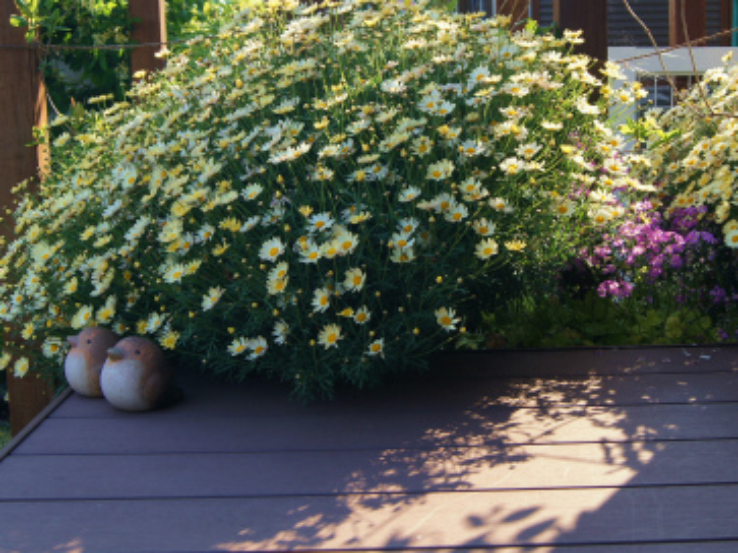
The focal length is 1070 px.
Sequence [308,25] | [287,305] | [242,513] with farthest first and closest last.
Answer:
[308,25] → [287,305] → [242,513]

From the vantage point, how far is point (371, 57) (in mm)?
2752

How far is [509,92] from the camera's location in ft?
8.29

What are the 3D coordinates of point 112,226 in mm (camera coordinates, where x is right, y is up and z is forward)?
(-624, 124, 2686)

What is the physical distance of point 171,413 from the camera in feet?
8.41

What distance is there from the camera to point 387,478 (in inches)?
82.5

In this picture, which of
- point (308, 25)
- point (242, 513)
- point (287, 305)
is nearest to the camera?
point (242, 513)

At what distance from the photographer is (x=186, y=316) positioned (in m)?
2.58

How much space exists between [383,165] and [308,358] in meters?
0.46

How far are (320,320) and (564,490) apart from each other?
0.68m

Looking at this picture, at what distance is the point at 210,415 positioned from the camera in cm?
253

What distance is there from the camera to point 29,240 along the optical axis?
2.92 metres

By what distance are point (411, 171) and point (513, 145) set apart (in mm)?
313

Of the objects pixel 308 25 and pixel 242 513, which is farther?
pixel 308 25

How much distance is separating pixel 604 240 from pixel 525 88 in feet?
2.52

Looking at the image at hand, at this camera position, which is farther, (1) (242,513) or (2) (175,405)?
(2) (175,405)

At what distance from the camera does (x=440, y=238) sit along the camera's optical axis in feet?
7.95

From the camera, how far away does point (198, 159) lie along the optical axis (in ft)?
8.43

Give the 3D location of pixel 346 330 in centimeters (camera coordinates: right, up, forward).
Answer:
(-5, -12, 239)

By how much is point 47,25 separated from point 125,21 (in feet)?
2.42

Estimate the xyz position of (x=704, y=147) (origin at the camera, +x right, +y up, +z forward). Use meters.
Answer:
(1.02, 0.39, 3.17)

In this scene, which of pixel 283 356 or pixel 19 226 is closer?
pixel 283 356

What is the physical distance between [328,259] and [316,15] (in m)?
0.95
